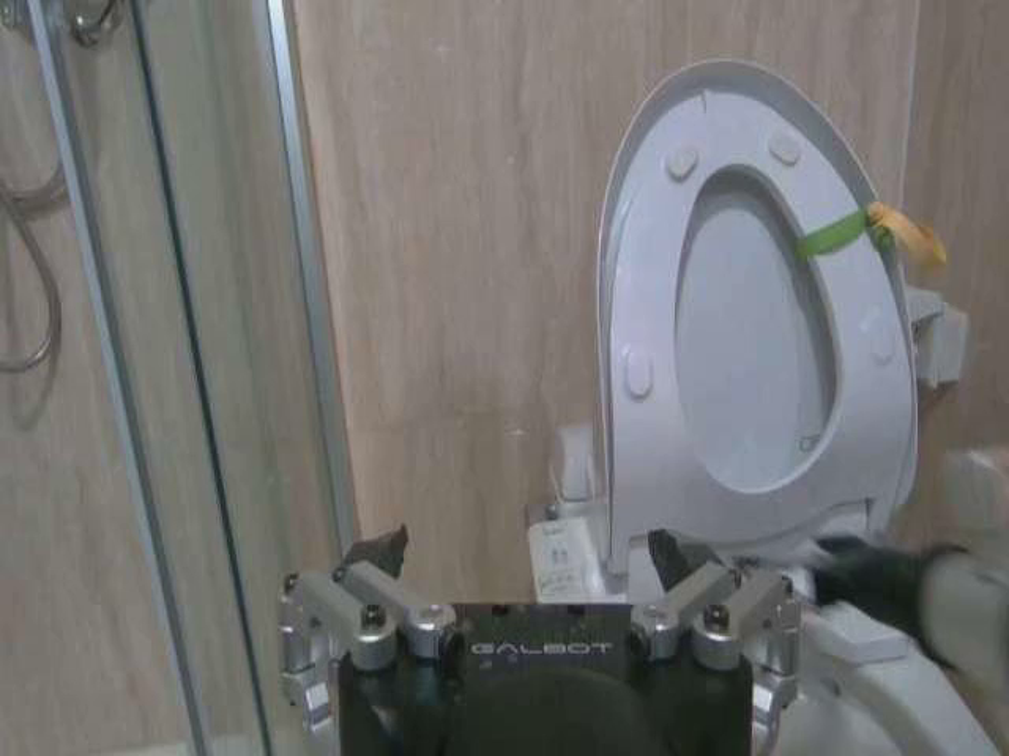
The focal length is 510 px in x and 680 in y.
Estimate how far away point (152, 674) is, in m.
1.01
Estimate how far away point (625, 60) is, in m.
0.87
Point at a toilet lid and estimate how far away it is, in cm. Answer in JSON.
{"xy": [759, 374], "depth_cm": 68.5}
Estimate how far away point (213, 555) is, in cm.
97.5
